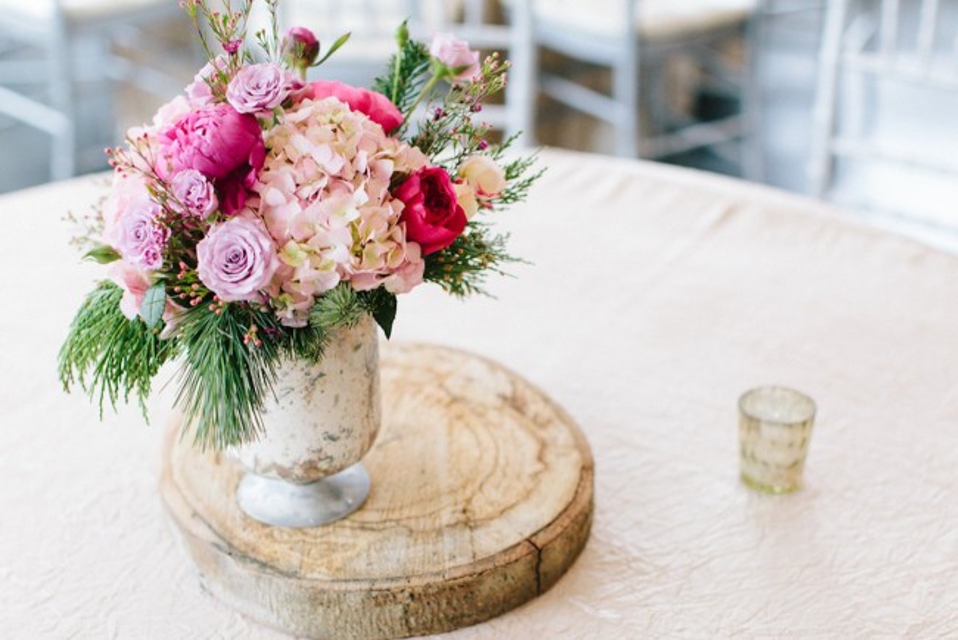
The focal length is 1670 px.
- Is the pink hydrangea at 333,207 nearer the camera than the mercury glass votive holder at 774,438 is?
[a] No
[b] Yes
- b
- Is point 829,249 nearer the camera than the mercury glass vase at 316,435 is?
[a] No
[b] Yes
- a
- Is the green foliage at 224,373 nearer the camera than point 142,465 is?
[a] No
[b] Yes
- b
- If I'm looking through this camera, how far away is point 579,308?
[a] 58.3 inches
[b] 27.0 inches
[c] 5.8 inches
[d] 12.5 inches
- a
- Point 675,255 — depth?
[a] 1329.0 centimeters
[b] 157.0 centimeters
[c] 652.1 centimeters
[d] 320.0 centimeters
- b
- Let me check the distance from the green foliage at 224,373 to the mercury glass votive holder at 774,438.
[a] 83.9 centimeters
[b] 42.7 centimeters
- b
